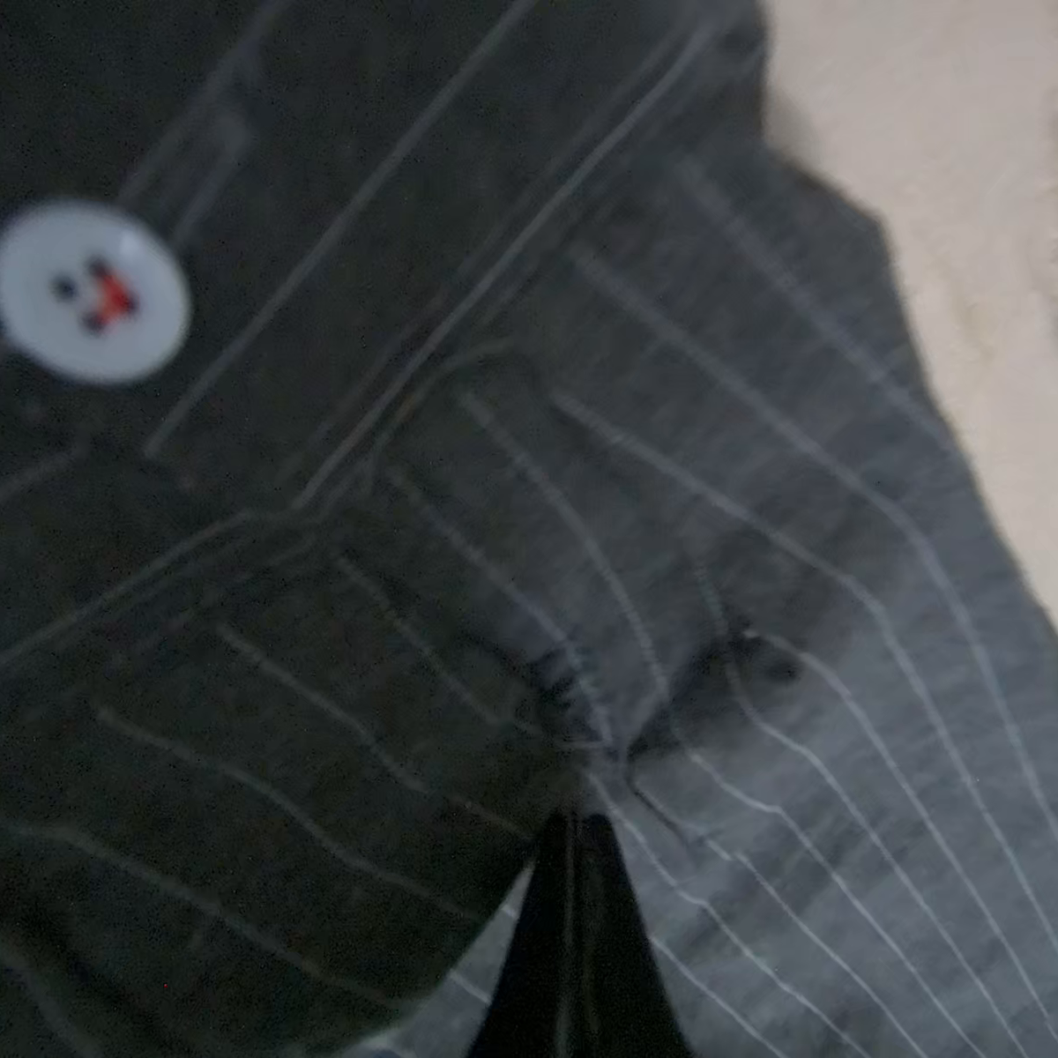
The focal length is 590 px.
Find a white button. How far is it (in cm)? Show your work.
Position in the image: (85, 277)
Opposite edges: (48, 370), (126, 214)
Apparent span = √((126 − 48)² + (370 − 214)²) = 174 px
True span ≈ 1.7 cm
Depth = focal length × true span / apparent span = 590 × 1.7 / 174 = 5.8 cm
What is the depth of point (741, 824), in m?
0.119
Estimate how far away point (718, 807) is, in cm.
11.6
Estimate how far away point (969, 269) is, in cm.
12.5
